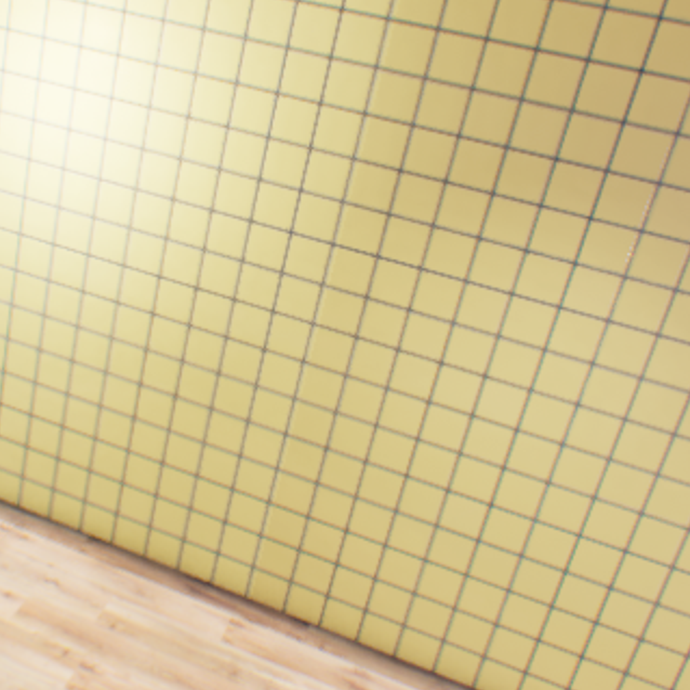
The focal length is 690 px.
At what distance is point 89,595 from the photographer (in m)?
4.14

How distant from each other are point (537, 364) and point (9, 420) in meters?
3.25

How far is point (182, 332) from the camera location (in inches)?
156

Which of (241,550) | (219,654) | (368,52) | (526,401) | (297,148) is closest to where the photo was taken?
(368,52)

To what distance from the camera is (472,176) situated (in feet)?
11.2

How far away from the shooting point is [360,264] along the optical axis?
12.0ft

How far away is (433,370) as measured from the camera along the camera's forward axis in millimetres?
3782

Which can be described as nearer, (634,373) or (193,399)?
(634,373)

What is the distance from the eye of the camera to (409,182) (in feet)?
11.4

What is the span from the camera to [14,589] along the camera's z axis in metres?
4.02

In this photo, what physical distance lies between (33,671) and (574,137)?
12.3 feet

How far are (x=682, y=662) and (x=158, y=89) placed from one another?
411 cm

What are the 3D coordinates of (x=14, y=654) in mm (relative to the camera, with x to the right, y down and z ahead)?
(-1726, 1572, 3669)

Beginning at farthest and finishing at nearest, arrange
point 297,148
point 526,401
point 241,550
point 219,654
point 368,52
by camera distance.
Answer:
point 241,550, point 219,654, point 526,401, point 297,148, point 368,52

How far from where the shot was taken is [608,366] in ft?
11.9

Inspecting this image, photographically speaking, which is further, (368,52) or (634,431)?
(634,431)

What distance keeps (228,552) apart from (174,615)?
1.50 ft

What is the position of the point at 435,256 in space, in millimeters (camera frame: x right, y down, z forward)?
(448, -472, 3568)

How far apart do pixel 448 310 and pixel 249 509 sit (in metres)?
1.72

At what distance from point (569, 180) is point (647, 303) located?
70cm

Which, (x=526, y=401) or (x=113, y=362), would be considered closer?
(x=526, y=401)

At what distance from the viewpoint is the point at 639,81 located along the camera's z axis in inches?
124

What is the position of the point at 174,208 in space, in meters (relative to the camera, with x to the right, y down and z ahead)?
(-0.96, -0.77, 3.72)
